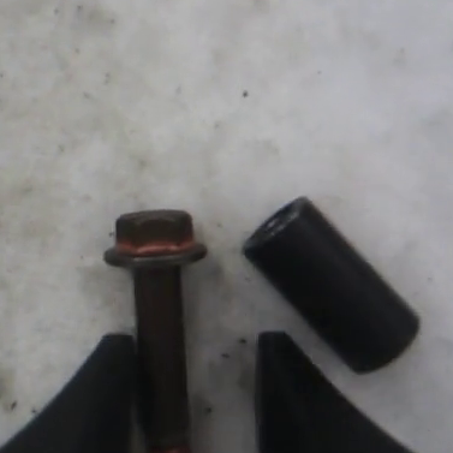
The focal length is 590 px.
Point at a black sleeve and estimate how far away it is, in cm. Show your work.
Pixel: (332, 282)
Opposite edges: (302, 316), (363, 259)
Apparent size = √((363 − 302)² + (316 − 259)²) = 83 px
Actual size ≈ 1.6 cm
Depth = focal length × actual size ÷ apparent size = 590 × 1.6 ÷ 83 = 11.4 cm
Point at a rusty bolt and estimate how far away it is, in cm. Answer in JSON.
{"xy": [154, 240], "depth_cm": 11.0}
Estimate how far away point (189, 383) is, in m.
0.126
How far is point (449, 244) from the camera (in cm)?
12.8
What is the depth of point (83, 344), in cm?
12.5
